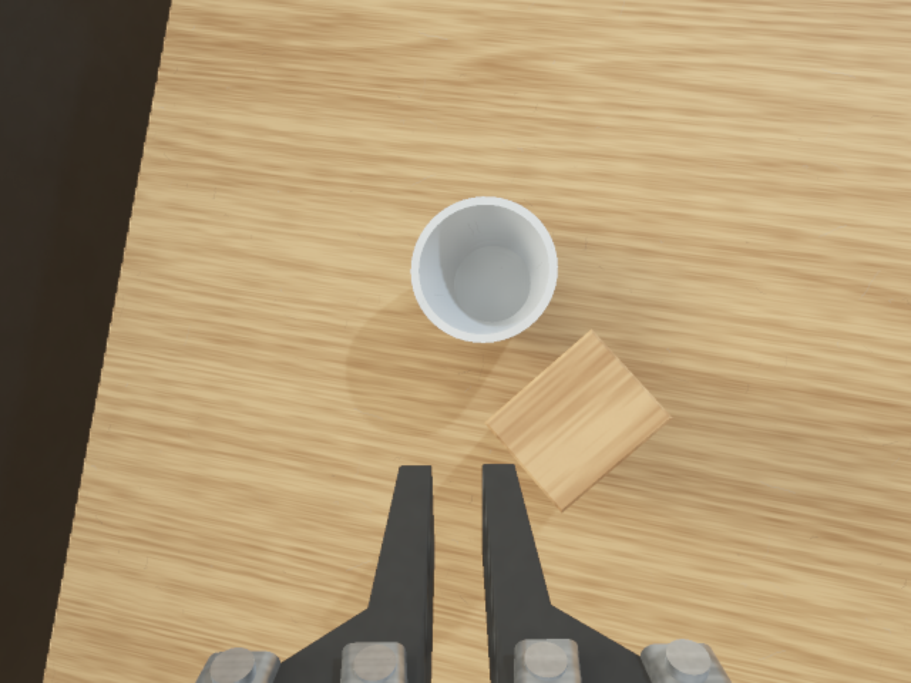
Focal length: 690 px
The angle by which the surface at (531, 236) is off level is 78 deg.
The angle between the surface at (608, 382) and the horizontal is 0 deg.
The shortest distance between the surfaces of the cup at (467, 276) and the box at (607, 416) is 16 mm.
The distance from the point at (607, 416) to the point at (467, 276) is 106 mm.
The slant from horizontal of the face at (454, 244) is 76 deg.
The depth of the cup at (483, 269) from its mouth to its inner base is 35 mm.
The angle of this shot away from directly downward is 9 deg.
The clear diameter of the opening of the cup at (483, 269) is 47 mm.
